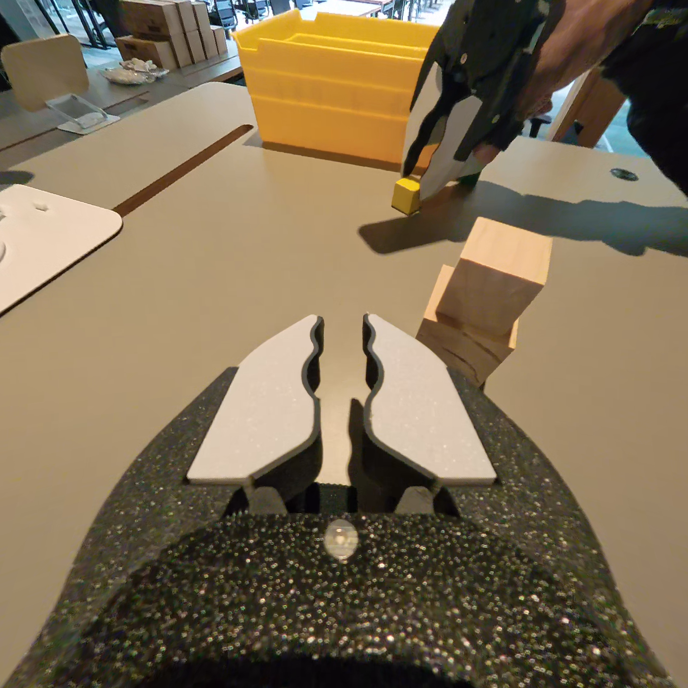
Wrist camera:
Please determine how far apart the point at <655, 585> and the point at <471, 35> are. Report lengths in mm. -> Estimated: 357 mm.
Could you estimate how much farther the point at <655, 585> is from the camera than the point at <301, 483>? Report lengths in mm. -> The point at <655, 585> is 64 mm farther back.
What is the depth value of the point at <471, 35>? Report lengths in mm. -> The point at <471, 35> sits about 214 mm away.
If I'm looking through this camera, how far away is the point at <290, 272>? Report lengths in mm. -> Roughly 250 mm from the viewpoint.
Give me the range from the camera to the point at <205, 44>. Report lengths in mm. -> 2034 mm.
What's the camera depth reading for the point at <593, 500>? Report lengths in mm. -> 159 mm from the camera.
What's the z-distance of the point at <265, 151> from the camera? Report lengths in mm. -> Estimated at 381 mm.
